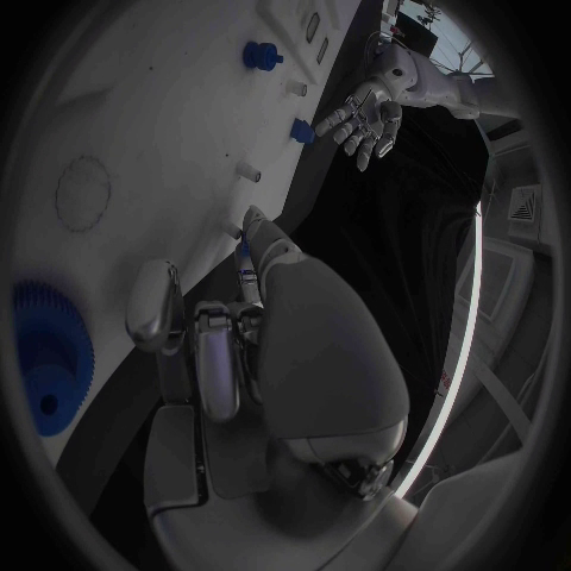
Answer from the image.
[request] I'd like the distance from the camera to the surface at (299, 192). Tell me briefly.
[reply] The scene depth at the surface at (299, 192) is 32.3 centimetres.
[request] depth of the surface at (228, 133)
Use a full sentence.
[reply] Seen from the camera, the surface at (228, 133) lies at a depth of 8.2 centimetres.
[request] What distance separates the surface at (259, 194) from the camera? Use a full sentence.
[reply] In camera coordinates, the surface at (259, 194) has a depth of 16.6 centimetres.
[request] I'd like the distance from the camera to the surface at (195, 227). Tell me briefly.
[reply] The surface at (195, 227) sits 10.0 centimetres from the camera.
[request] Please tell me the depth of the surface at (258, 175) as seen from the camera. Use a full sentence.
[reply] Measured from the camera, the surface at (258, 175) is 10.9 centimetres away.
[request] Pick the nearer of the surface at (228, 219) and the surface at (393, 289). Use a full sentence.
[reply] Weighing the surface at (228, 219) against the surface at (393, 289) for camera distance, the nearer is the surface at (228, 219).
